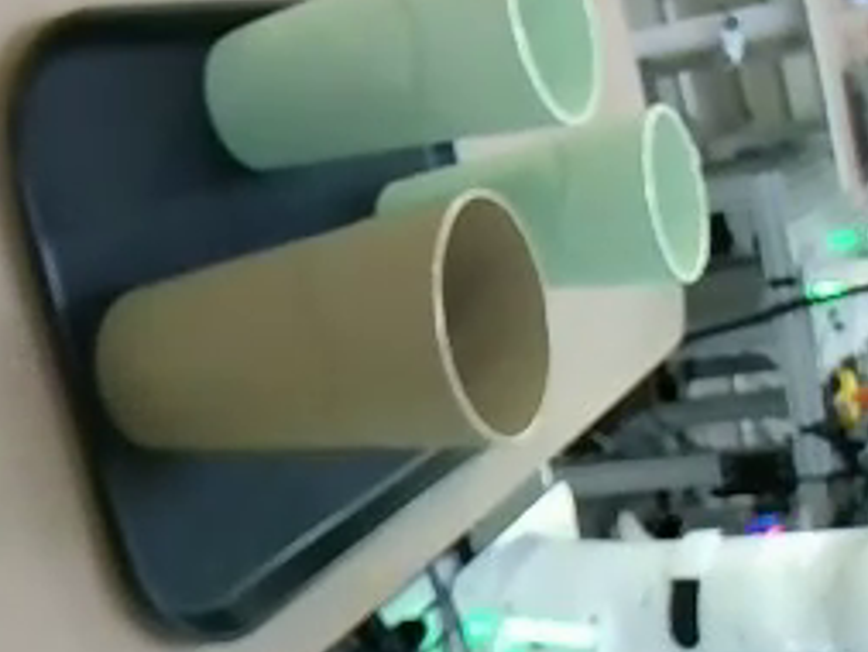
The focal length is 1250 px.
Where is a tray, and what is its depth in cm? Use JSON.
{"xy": [135, 197], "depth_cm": 50.3}
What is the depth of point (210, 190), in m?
0.546
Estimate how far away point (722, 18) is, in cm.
212.1
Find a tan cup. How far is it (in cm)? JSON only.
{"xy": [396, 331], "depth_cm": 38.9}
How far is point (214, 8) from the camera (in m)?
0.534
